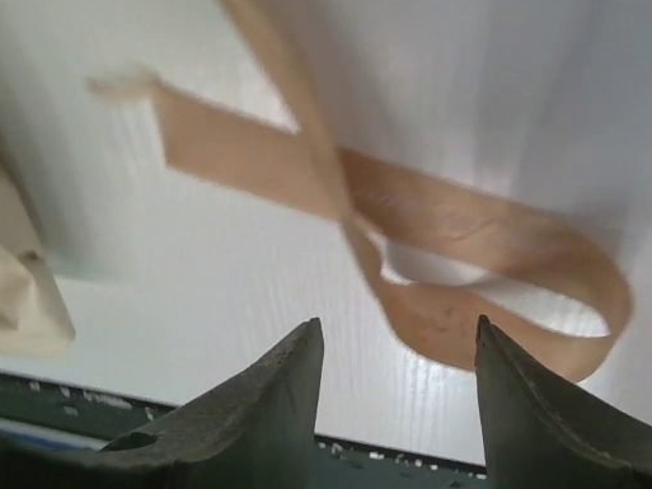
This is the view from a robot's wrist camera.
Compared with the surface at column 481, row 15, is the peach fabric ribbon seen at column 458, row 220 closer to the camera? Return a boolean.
false
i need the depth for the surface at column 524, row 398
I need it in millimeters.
86 millimeters
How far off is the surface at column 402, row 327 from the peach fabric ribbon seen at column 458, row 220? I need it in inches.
1.8 inches
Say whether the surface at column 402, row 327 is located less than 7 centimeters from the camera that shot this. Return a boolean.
false
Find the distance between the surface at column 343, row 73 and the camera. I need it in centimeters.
13.7 centimeters
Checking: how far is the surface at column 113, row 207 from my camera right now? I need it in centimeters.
19.6 centimeters
